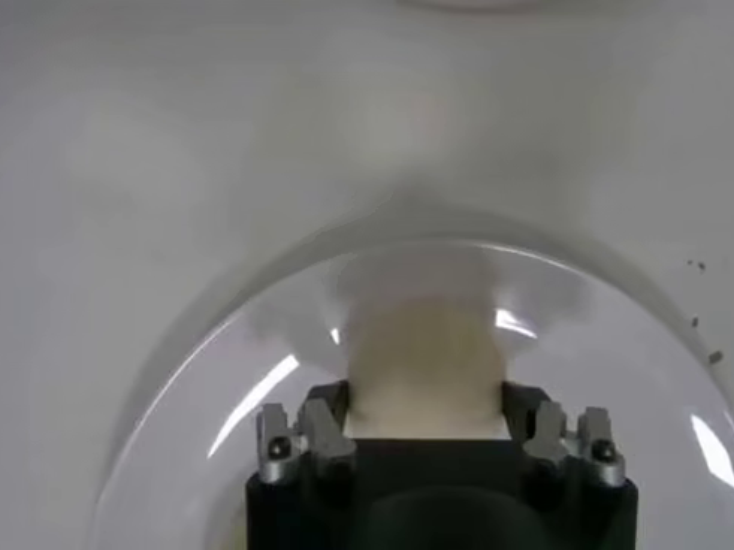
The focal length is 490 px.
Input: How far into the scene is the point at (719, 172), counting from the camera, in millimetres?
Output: Roughly 257 mm
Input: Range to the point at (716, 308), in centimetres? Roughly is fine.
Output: Roughly 25 cm
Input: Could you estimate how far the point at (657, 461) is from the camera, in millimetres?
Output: Roughly 236 mm
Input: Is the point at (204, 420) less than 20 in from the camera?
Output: Yes
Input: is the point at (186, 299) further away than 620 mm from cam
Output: No
